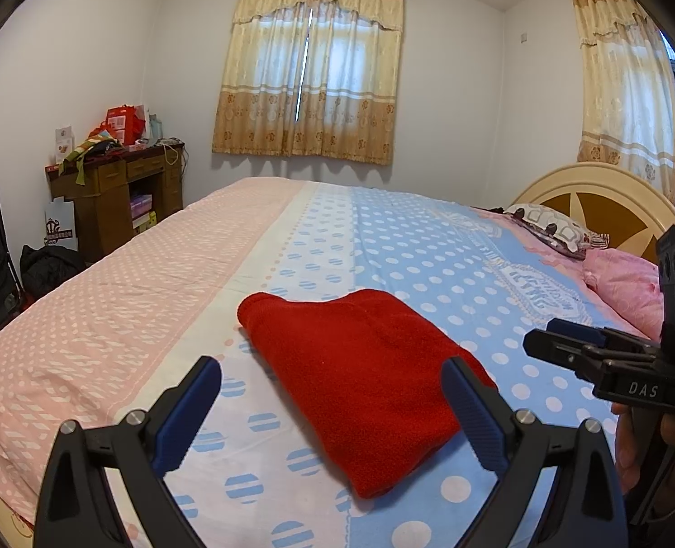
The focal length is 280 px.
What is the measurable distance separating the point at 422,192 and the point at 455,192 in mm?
318

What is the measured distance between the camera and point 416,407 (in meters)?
0.205

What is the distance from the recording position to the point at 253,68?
1.752 m

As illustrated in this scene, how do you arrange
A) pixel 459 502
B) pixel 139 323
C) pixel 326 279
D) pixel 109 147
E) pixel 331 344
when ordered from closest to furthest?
pixel 459 502, pixel 331 344, pixel 139 323, pixel 326 279, pixel 109 147

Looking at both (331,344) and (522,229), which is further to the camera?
(522,229)

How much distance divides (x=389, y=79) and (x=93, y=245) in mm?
2481

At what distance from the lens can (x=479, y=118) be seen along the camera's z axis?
6.379 ft

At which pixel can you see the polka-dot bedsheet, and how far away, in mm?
[427, 253], 693 mm

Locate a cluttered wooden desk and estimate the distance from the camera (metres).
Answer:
[115,199], 1.281 metres

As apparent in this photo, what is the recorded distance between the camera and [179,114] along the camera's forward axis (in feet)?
6.252

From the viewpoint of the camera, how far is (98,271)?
40.4 cm

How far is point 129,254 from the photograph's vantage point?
1.579 ft

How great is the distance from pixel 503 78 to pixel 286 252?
2.680 m

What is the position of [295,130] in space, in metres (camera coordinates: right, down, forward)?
(-0.330, -1.160, 2.008)

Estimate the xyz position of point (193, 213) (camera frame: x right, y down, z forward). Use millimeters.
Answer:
(-439, -188, 754)

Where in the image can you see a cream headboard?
(599, 194)

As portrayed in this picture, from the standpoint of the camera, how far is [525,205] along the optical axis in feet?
4.222

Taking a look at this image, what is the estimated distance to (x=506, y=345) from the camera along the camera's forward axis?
379mm

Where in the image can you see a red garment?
(364, 380)

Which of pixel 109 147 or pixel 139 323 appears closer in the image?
pixel 139 323

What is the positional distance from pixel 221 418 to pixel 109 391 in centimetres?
13.2
